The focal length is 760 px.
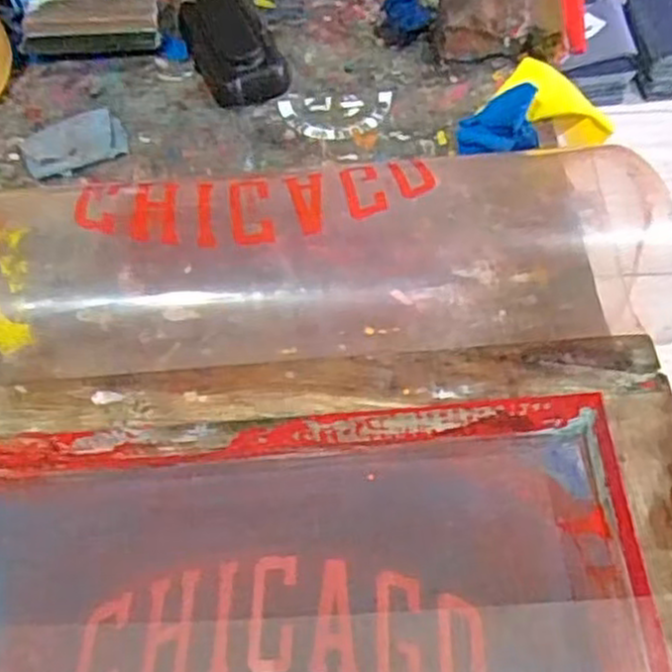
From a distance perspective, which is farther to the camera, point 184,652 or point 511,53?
point 511,53

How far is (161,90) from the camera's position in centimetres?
52.1

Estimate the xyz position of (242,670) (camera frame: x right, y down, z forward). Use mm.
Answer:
(-37, 132, 296)

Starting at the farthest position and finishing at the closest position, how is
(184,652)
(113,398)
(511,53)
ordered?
1. (511,53)
2. (113,398)
3. (184,652)

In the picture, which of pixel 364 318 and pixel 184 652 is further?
pixel 364 318

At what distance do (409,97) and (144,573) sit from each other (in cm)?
33.9

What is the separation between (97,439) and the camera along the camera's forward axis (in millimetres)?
331

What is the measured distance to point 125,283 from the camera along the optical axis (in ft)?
1.377

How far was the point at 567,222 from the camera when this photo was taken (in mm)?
427

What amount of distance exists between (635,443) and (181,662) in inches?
7.91

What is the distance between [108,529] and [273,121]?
0.920ft

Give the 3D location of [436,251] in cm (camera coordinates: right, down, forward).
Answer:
(5.6, -4.6, 42.0)

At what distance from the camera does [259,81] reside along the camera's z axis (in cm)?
50.6

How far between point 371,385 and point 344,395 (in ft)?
0.042

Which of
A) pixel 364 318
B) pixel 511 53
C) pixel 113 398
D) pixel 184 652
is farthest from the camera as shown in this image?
pixel 511 53

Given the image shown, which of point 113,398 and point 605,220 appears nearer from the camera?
point 113,398

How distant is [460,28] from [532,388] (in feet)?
0.968

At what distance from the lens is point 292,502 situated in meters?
0.338

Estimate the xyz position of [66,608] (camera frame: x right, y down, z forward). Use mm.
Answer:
(-114, 115, 319)

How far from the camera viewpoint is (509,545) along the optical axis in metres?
0.318

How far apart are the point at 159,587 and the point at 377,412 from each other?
0.390 ft

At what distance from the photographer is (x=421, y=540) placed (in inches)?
12.74

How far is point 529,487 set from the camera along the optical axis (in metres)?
0.331
